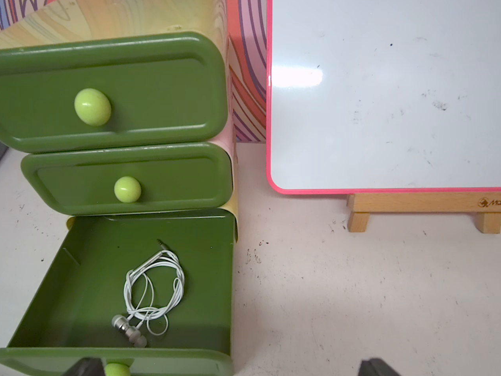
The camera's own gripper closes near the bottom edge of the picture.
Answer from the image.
To aim at the whiteboard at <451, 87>, where should the TCP go, across and up or down?
right by 9.0 inches, then up by 3.2 inches
Would the gripper still be short of the drawer knob at <91, 102> after advancing 4.1 inches in the direction it points? (yes/no)
yes
How would you describe where the green plastic drawer at <183, 175> is, relative to the fingers, on all three gripper axes?
left by 2.1 inches, then up by 0.4 inches, then forward by 7.6 inches
Before approaching the drawer knob at <91, 102>, how far must I move horizontally and vertically to be lined up?
left by 4.4 inches, then up by 2.9 inches
How far in front of the end effector tip, along its axis, is the whiteboard?
9.9 inches
